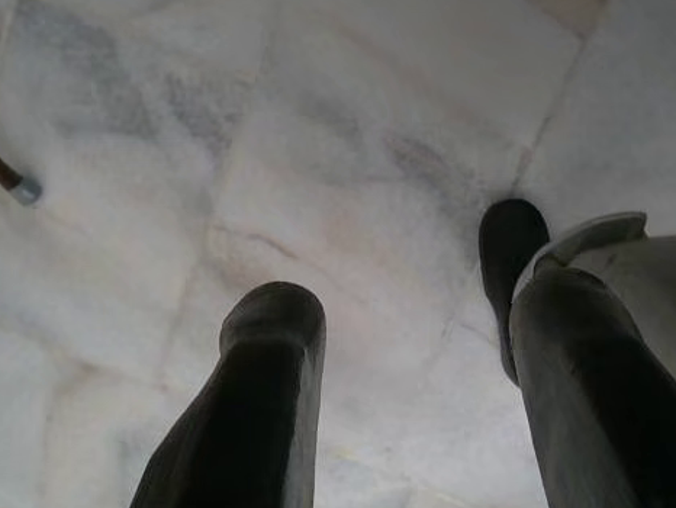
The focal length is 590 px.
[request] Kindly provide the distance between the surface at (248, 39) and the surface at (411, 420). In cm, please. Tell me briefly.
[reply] The 3D distance between the surface at (248, 39) and the surface at (411, 420) comes to 40.0cm.
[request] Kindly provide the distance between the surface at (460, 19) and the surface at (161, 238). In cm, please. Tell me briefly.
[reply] The 3D distance between the surface at (460, 19) and the surface at (161, 238) comes to 35.4cm.
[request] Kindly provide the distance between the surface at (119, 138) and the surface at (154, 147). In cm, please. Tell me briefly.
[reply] The 3D distance between the surface at (119, 138) and the surface at (154, 147) comes to 3.6cm.
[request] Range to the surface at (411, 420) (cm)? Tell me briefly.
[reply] The surface at (411, 420) sits 58.5cm from the camera.
